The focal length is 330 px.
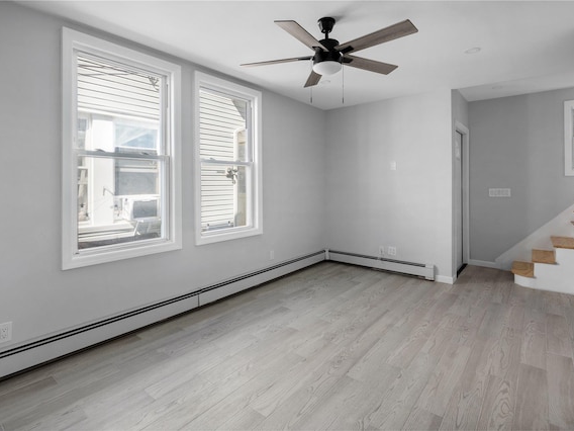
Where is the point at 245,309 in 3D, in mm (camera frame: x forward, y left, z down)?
(3567, 454, 1015)

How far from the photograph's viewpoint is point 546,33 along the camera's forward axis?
2745mm

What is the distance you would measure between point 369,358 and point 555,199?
4054mm

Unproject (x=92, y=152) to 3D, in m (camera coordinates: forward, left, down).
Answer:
(2.74, 1.61, -0.52)

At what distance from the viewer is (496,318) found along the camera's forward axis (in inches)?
129

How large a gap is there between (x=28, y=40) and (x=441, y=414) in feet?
12.1

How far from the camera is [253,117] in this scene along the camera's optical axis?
4293 millimetres

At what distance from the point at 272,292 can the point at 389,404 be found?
2250 mm

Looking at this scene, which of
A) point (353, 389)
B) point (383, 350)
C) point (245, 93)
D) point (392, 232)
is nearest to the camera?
point (353, 389)

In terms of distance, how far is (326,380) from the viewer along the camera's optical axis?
7.39 ft

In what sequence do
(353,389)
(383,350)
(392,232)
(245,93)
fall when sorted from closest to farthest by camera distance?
1. (353,389)
2. (383,350)
3. (245,93)
4. (392,232)

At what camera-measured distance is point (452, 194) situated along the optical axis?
14.4ft

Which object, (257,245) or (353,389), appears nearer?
(353,389)

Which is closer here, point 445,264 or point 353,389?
point 353,389

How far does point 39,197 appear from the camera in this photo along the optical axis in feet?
7.99

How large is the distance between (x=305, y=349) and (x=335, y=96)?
3494 mm

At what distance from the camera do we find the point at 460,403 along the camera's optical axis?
6.58 ft

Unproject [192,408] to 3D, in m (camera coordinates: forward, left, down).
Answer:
(1.99, 0.57, 1.16)

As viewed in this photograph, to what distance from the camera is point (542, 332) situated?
9.67 ft

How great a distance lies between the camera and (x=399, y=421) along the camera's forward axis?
1.85 meters

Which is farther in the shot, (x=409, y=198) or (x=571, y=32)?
(x=409, y=198)

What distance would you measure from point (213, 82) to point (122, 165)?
54.8 inches

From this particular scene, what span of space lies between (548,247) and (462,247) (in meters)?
1.11
